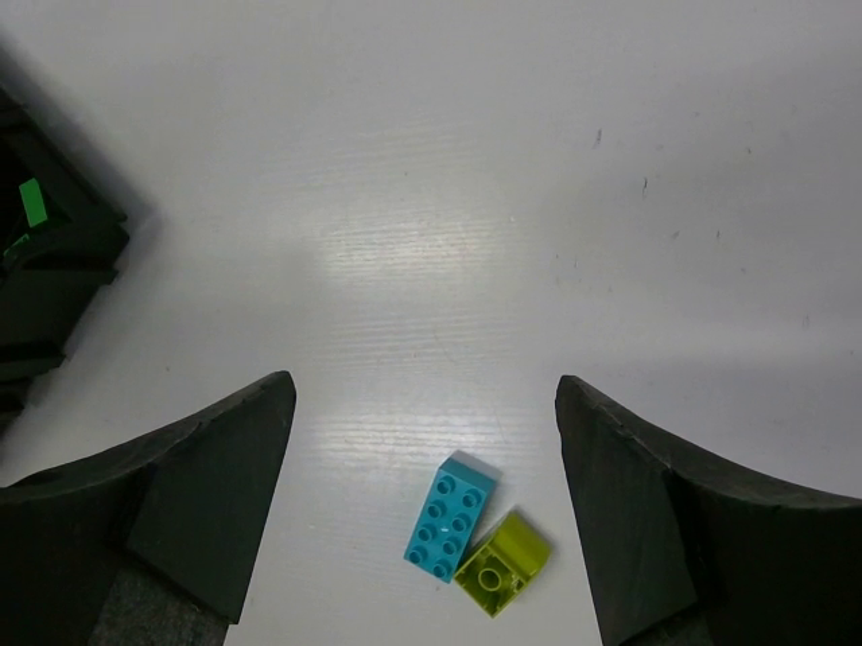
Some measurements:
Would panning the wrist camera slightly left bring the green lego near (32,202) nearer the image centre? -> yes
If the photo is rotated 180 degrees, on which side of the green lego near (32,202) does the small lime lego near (500,564) appear, left or right? -> left
